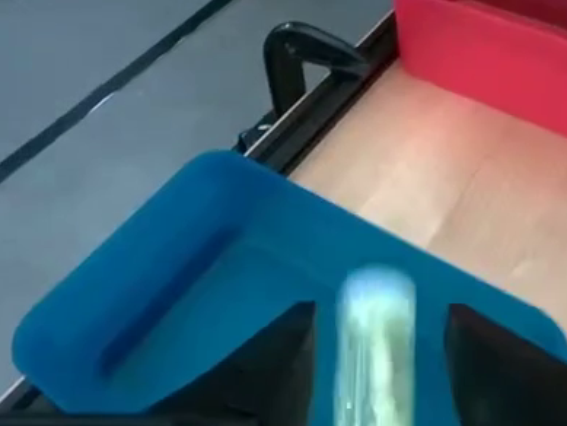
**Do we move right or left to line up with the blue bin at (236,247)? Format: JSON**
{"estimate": "left"}

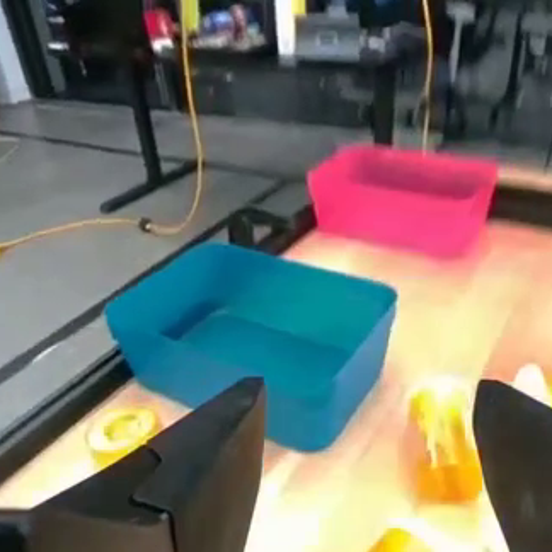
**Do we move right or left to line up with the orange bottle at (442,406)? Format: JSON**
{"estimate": "right"}

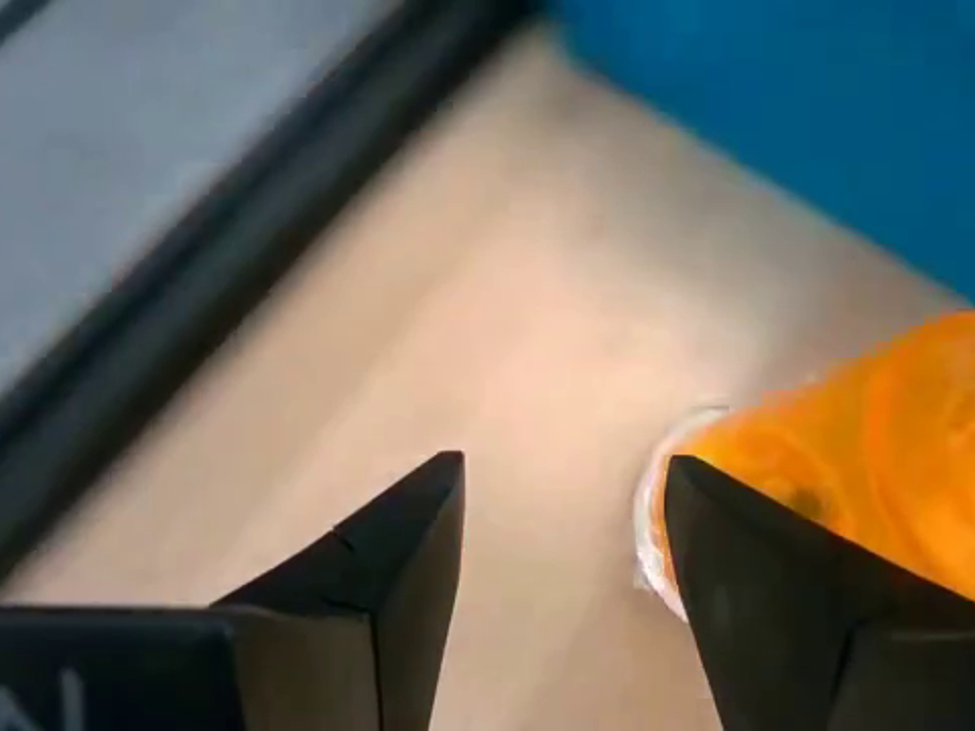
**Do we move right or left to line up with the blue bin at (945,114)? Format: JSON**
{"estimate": "right"}

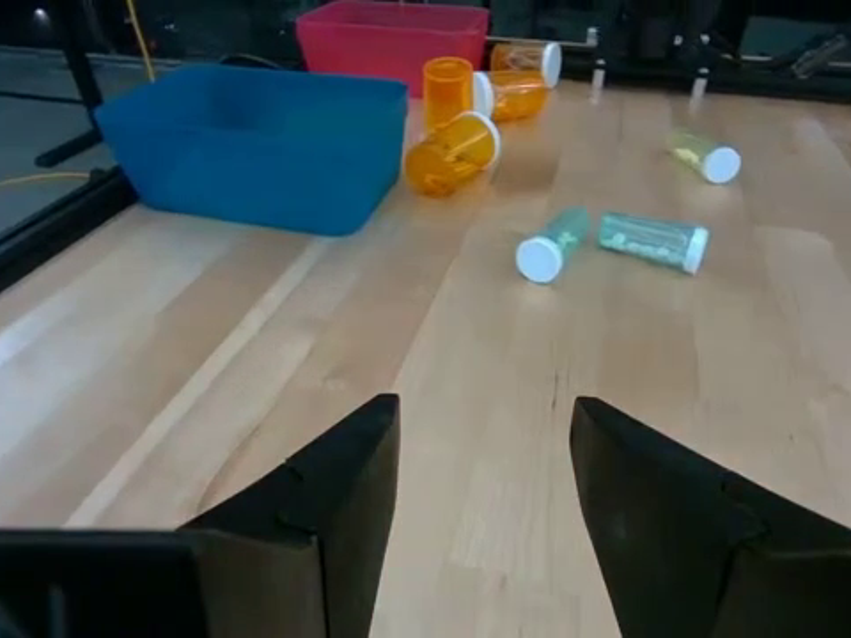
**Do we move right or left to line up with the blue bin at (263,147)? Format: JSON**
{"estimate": "left"}

